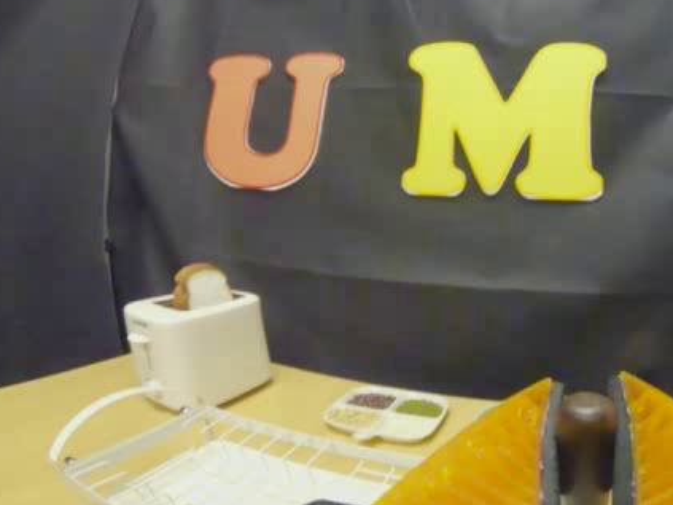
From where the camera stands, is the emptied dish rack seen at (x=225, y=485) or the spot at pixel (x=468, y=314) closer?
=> That would be the emptied dish rack seen at (x=225, y=485).
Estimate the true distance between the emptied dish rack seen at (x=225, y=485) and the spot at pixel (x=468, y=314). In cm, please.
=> My estimate is 53.6 cm.
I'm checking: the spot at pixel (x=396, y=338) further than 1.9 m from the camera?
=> No.
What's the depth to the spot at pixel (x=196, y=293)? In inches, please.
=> That's 28.9 in.
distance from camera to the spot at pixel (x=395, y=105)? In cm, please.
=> It's 86.9 cm away.
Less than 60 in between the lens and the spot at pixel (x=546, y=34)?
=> Yes.
